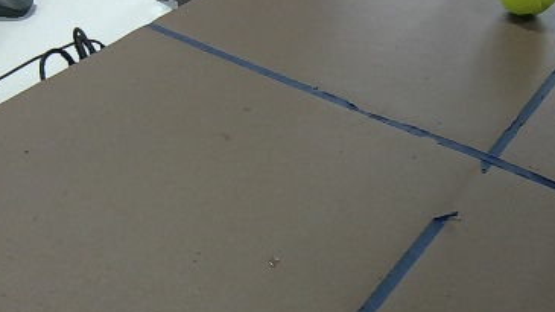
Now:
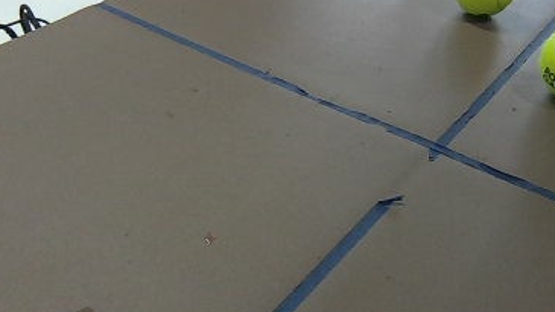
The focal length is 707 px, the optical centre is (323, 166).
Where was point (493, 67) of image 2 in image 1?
[540, 70]
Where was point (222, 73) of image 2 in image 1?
[273, 91]
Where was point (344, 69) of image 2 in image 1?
[391, 80]
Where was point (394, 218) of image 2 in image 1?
[450, 234]
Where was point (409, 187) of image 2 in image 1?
[464, 202]
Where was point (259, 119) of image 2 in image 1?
[312, 137]
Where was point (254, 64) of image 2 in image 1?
[303, 79]
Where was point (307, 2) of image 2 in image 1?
[351, 10]
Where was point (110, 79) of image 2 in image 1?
[166, 103]
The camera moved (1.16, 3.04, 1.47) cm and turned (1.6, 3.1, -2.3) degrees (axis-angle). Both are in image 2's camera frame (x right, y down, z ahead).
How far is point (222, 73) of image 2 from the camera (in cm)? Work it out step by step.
Same point in image 1: (273, 91)
Lens distortion: small
Corrected for the turn = (273, 91) rotated by (-1.6, -3.1, 2.3) degrees = (237, 108)
Parallax in y = 108 - 73 = 35 px
Pixels from centre = 108 - 166 = -58 px
Depth = (focal length * move down - pixels from centre * move ahead) / parallax = (707 * 3.04 - (-58) * 1.47) / 35 = (2149.28 - (-85.26)) / 35 = 2234.54 / 35 = 63.8 cm
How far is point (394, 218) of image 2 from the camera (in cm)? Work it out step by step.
Same point in image 1: (450, 234)
Lens distortion: small
Corrected for the turn = (450, 234) rotated by (-1.6, -3.1, 2.3) degrees = (408, 258)
Parallax in y = 258 - 218 = 40 px
Pixels from centre = 258 - 166 = 92 px
Depth = (focal length * move down - pixels from centre * move ahead) / parallax = (707 * 3.04 - 92 * 1.47) / 40 = (2149.28 - 135.24) / 40 = 2014.04 / 40 = 50.4 cm
